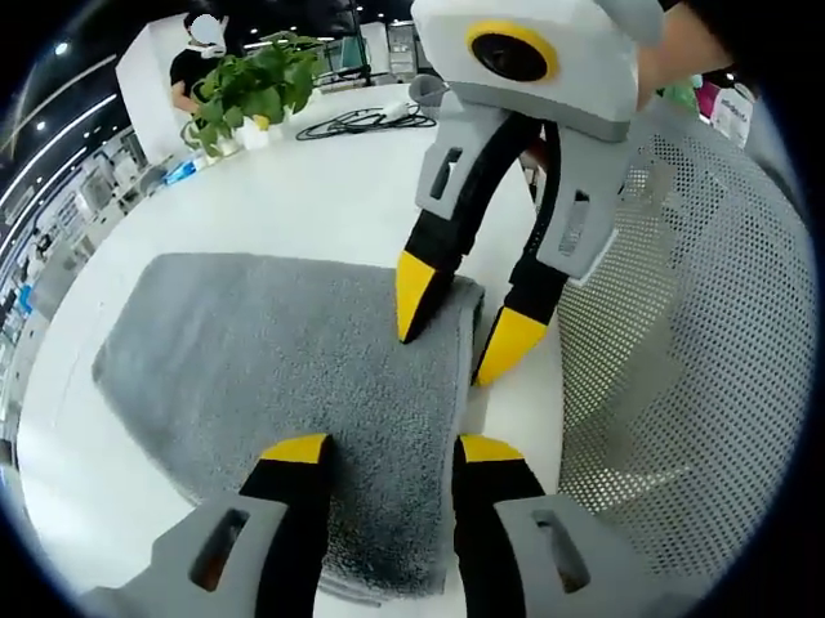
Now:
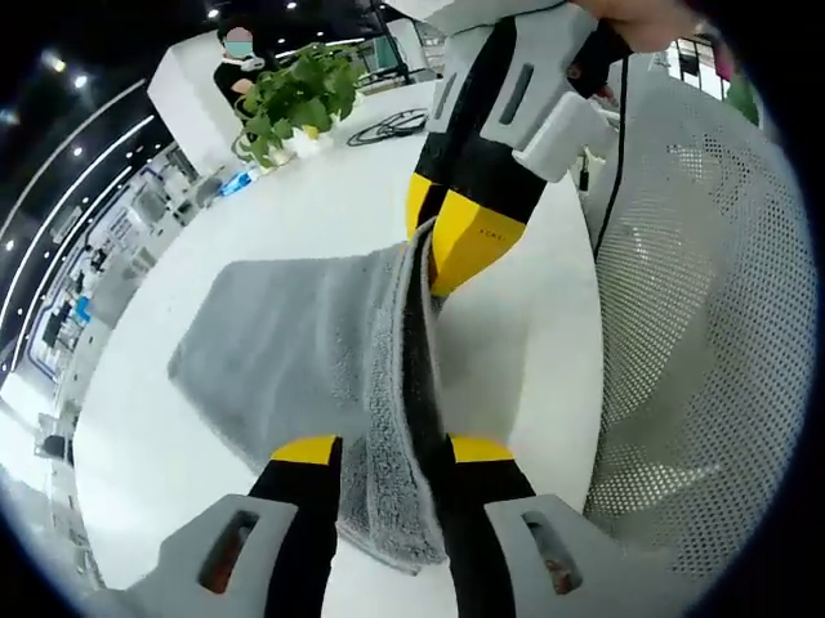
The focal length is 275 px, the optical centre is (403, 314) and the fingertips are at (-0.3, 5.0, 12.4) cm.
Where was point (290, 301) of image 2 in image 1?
[222, 301]
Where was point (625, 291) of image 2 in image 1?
[579, 304]
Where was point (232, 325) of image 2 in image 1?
[160, 324]
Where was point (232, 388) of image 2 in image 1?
[159, 396]
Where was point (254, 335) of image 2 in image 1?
[183, 336]
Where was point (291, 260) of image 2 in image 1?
[225, 254]
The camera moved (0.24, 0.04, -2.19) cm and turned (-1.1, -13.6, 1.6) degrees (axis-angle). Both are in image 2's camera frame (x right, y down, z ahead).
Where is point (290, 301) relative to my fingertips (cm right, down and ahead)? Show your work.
In image 1: (222, 301)
Lens distortion: too large to triangulate
Estimated depth ≈ 23.1 cm
Right of the camera ≈ -10.1 cm
Down from the camera ≈ -1.1 cm
From the fingertips = (right, down, depth) − fingertips = (-10.1, -1.1, 23.1) − (-0.3, 5.0, 12.4) = (-9.8, -6.1, 10.7) cm
Between the fingers? no
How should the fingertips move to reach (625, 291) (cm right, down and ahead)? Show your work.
In image 1: (579, 304)
Lens distortion: too large to triangulate
Estimated depth ≈ 14.1 cm
Right of the camera ≈ 15.2 cm
Down from the camera ≈ -1.6 cm
From the fingertips = (right, down, depth) − fingertips = (15.2, -1.6, 14.1) − (-0.3, 5.0, 12.4) = (15.5, -6.6, 1.7) cm
Between the fingers? no
